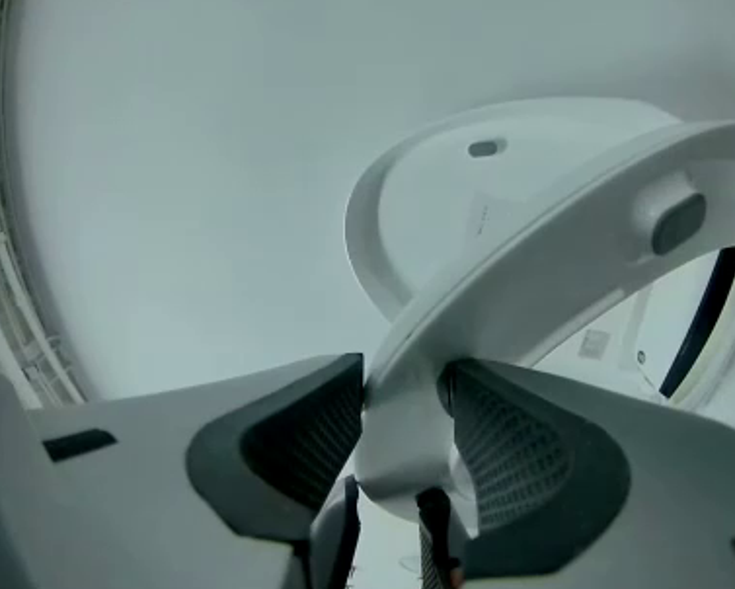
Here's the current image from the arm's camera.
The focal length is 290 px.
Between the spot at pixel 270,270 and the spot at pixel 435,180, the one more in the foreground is the spot at pixel 435,180.
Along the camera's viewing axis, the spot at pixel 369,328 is 55.7 cm out.
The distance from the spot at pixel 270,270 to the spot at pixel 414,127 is 36.5 cm.
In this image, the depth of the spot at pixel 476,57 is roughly 30.8 cm.
